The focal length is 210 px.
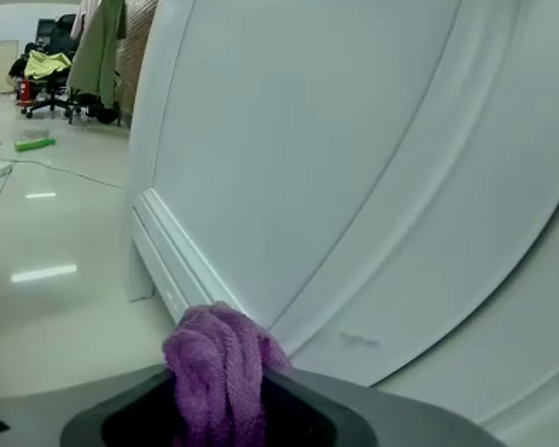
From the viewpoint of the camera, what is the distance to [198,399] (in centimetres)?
6.7

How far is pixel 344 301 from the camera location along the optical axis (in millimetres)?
78

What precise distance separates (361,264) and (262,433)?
0.078 meters

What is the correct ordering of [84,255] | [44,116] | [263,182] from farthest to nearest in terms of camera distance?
[44,116] > [84,255] > [263,182]

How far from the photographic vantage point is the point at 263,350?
9.8 cm

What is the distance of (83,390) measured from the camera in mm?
38

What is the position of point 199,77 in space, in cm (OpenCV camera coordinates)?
(-4.8, -10.3, 13.1)

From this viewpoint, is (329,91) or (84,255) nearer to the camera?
(329,91)

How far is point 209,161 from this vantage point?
0.129 metres

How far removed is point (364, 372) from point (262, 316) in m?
0.056

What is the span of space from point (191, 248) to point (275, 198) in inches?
3.44

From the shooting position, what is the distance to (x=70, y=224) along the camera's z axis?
15.90 inches

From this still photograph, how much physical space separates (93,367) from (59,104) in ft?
8.678

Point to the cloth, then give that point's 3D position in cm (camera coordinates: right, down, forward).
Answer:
[219, 413], at (-2.0, 7.6, 6.4)

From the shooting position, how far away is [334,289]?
81 mm

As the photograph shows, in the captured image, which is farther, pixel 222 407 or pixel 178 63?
pixel 178 63

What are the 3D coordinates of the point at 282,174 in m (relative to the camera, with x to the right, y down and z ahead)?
(0.002, -0.021, 0.096)

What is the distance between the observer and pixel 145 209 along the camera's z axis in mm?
202
